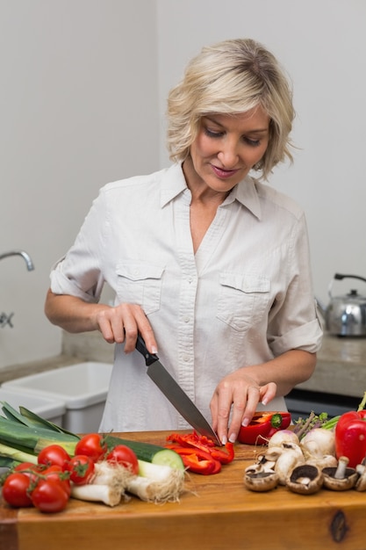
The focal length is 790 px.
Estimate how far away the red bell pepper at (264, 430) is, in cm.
153.5
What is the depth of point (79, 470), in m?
1.19
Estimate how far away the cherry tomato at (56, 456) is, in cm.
120.4
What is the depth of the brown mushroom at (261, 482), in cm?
122.7
